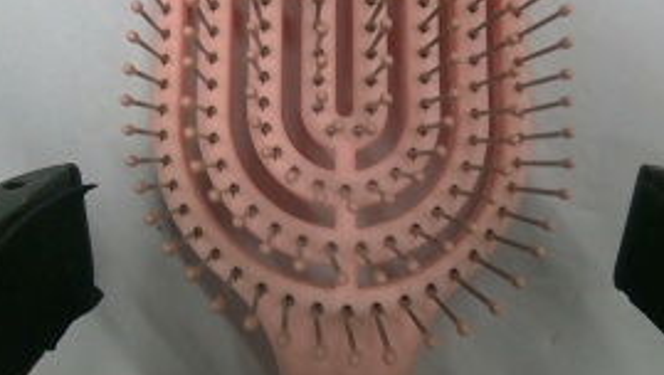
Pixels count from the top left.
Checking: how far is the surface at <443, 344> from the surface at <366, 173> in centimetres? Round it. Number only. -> 4
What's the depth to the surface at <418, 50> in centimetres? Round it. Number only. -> 10
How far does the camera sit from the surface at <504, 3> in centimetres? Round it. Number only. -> 10
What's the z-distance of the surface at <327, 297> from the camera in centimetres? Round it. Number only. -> 9
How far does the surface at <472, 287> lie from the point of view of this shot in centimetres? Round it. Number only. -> 11
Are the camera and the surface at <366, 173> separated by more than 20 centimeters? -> no
